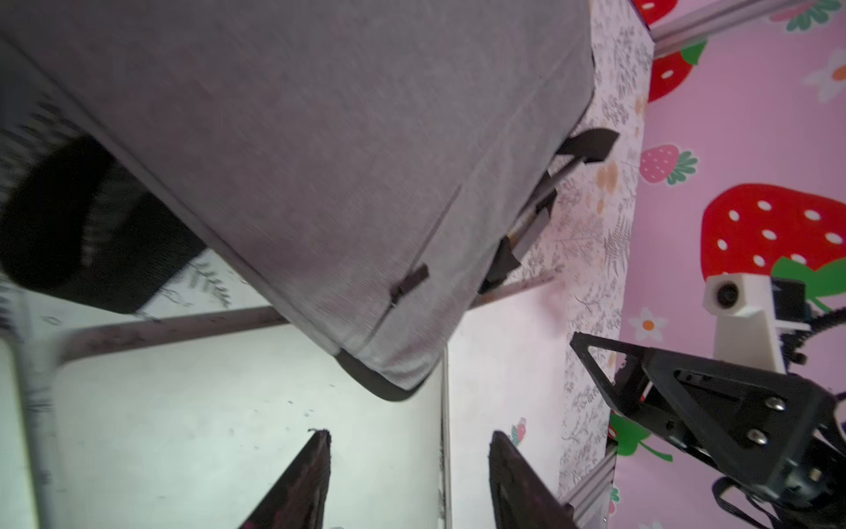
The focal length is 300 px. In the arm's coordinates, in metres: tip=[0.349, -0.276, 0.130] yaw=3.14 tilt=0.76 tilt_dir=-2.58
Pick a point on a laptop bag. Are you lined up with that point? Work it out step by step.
Laptop bag: at (320, 136)
Where the gripper would land if lowered vertically: (299, 349)
Error right in the picture ≈ -0.002 m
Error up in the picture ≈ 0.105 m
Picture right, in the arm's axes = (cos(yaw), sin(yaw)) = (cos(3.14), sin(3.14)) = (-1.000, 0.002)
Picture up, in the arm's axes = (-sin(yaw), cos(yaw)) = (-0.002, -1.000)
Move = error right × picture right + error up × picture up = -0.002 × (-1.000, 0.002) + 0.105 × (-0.002, -1.000) = (0.002, -0.105) m
New position = tip + move = (0.349, -0.276) + (0.002, -0.105) = (0.351, -0.381) m
Length of the move = √(0.002² + (-0.105)²) = 0.105 m
Lined up (within 0.02 m)? 0.105 ≥ 0.02, so no
